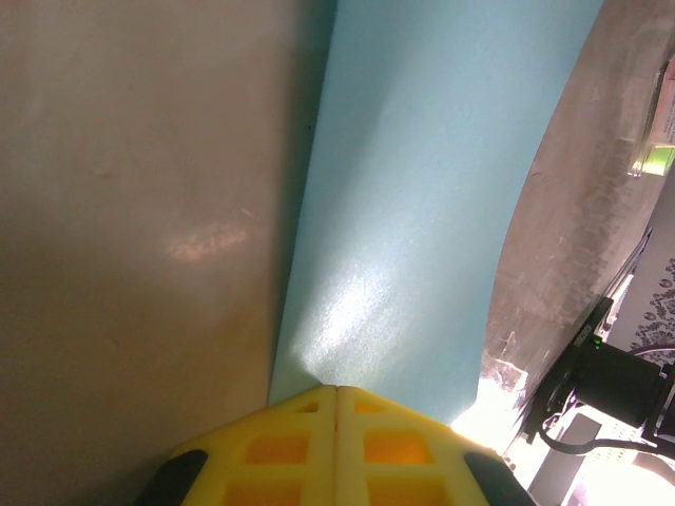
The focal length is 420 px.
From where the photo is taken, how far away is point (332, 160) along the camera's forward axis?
68 mm

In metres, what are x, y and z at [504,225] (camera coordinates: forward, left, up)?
(0.138, -0.058, 0.011)

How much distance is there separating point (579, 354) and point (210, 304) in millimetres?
412

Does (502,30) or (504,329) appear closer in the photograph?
(502,30)

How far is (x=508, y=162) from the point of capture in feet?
0.402

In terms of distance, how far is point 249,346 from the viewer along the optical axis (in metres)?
0.070

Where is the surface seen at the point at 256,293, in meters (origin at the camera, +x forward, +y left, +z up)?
(0.067, 0.012, -0.006)

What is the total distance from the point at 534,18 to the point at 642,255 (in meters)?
0.652

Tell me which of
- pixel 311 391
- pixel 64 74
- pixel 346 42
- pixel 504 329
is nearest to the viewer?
pixel 64 74

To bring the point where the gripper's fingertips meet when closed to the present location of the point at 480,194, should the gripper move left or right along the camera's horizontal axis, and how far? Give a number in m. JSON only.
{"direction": "right", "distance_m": 0.041}

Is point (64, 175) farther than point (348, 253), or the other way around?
point (348, 253)

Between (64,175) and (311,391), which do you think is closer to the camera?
(64,175)

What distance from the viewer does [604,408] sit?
0.372 meters

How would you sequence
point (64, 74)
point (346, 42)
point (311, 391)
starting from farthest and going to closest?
point (311, 391) → point (346, 42) → point (64, 74)

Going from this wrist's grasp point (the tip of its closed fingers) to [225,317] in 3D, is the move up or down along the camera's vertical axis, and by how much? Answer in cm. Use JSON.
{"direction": "up", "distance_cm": 2.5}

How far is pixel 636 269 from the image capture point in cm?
61.8

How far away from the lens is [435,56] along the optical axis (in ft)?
0.255

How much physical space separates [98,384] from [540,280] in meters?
0.203

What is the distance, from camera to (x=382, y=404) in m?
0.081

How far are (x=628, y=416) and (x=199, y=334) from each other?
426mm

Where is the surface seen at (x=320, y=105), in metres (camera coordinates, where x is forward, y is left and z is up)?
(0.062, 0.002, 0.023)

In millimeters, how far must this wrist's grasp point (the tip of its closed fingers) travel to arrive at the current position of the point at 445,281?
49

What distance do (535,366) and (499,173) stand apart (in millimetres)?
213

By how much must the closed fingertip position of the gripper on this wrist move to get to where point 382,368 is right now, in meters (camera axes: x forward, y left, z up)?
(0.015, -0.013, 0.005)

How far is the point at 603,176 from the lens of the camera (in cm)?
22.9

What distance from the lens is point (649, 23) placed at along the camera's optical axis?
0.183 metres

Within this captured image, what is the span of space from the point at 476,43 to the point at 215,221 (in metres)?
0.068
